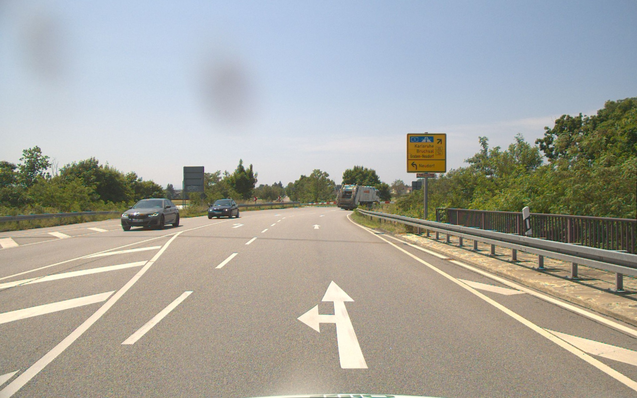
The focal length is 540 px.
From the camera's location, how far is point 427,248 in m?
16.5

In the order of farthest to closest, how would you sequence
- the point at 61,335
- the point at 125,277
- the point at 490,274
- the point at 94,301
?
1. the point at 490,274
2. the point at 125,277
3. the point at 94,301
4. the point at 61,335

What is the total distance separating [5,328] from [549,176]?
57.1ft

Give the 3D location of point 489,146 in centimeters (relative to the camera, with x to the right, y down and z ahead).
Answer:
(994, -282, 3214)

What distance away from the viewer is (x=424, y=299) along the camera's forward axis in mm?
8176

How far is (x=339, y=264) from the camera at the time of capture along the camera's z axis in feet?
39.8

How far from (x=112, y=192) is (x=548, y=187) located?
5703cm

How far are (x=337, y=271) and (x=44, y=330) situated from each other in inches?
233

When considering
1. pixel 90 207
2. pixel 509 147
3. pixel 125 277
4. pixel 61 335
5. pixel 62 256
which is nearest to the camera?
pixel 61 335

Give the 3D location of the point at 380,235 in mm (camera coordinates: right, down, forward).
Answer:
(2358, 1571, 22202)

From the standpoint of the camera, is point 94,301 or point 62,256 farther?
point 62,256

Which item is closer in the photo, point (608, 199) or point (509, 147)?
point (608, 199)

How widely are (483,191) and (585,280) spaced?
68.2 feet

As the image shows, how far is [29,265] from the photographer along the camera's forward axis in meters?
12.0

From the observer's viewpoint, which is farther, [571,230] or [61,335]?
[571,230]

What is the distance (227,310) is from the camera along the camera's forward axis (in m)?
7.15

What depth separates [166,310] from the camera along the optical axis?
23.3 feet

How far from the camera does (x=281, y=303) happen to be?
7.65 m

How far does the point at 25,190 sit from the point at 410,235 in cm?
3416

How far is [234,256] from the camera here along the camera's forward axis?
1363 cm

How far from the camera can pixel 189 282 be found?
30.9ft

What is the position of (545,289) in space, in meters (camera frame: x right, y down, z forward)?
(3.73, 1.50, 9.02)

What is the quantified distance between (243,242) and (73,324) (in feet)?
36.9
